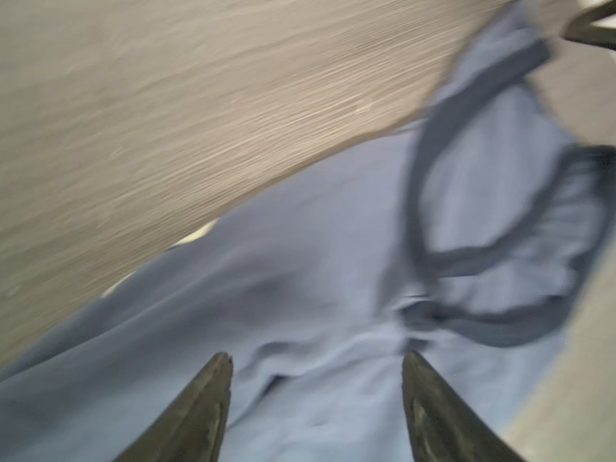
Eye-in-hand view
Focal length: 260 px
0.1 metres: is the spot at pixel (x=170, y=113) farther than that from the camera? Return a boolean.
True

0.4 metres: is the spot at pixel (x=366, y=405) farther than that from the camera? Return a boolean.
False

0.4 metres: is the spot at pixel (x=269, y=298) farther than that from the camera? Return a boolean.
False

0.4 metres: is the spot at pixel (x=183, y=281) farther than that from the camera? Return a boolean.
False

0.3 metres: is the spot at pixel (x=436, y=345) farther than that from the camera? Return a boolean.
False

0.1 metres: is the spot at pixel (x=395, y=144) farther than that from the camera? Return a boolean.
True

